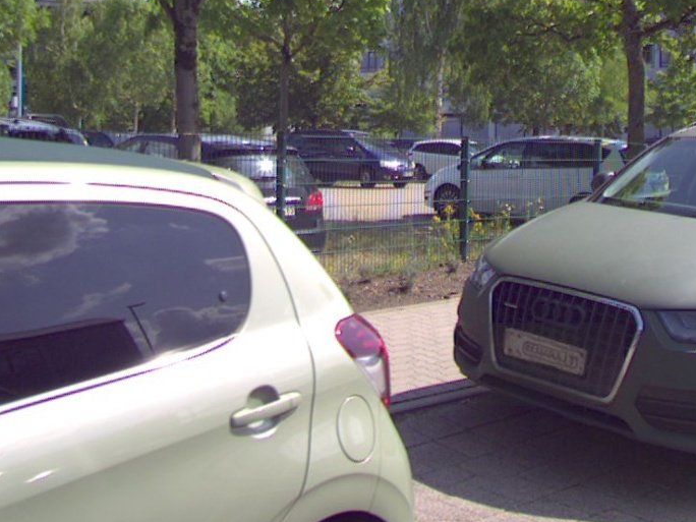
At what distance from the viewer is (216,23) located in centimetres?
1408

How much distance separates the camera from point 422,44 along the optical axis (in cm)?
3750

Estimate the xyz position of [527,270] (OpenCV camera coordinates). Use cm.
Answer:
(85, 3, 485)

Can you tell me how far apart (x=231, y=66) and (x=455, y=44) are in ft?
52.9

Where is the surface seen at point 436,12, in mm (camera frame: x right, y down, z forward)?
(3347, -9120, 38008)

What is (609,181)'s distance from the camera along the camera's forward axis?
19.8 ft

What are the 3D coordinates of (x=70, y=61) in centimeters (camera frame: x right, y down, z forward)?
(-1281, -885, 4559)

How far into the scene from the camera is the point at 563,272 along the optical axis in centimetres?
477

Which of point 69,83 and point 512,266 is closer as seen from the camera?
point 512,266

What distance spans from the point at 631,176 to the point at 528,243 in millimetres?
1305

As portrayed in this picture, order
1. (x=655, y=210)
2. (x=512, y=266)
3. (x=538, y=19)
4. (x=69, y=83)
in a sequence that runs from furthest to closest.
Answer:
(x=69, y=83) > (x=538, y=19) > (x=655, y=210) > (x=512, y=266)

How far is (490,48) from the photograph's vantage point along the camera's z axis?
50.7ft

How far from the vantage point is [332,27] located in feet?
48.9

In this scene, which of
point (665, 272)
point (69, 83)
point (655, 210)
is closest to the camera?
point (665, 272)

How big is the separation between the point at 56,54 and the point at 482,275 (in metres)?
46.0

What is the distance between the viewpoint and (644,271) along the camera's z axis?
452 centimetres

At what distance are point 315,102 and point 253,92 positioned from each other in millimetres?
2119

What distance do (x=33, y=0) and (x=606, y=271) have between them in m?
19.1

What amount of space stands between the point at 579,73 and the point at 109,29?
21062mm

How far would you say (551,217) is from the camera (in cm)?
544

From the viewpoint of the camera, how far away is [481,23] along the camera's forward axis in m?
16.2

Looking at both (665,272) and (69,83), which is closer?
(665,272)
